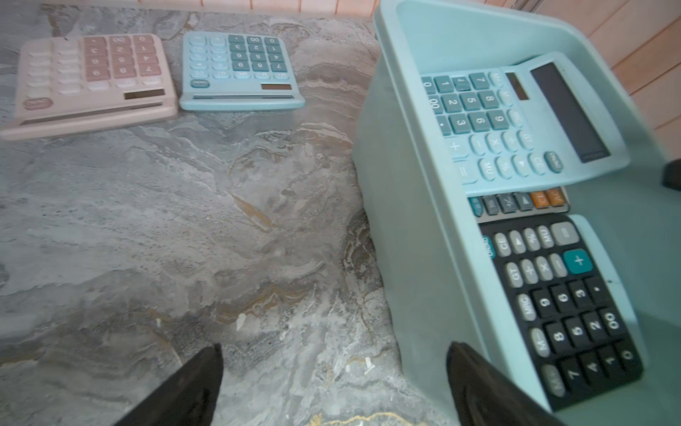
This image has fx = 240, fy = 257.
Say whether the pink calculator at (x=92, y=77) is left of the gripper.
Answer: Yep.
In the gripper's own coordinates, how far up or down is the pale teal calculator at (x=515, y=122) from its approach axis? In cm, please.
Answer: Up: 6.6 centimeters.
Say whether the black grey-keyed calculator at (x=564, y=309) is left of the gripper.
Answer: Nope.
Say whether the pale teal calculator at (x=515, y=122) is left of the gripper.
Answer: Nope.
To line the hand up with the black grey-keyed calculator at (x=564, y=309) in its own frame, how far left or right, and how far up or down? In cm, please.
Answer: Right: 15.9 centimeters; down: 3.9 centimeters.
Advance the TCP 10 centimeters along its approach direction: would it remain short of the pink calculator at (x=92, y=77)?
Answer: Yep.
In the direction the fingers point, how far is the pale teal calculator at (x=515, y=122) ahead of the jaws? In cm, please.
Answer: About 13.8 centimeters.
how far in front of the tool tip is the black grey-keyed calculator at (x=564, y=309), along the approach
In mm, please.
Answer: About 58 millimeters.
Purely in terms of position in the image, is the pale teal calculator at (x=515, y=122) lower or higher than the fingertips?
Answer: Higher.
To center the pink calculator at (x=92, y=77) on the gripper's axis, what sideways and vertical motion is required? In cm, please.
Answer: Left: 22.6 centimeters; up: 9.7 centimeters.
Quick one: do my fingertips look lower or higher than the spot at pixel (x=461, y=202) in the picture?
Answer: Lower.
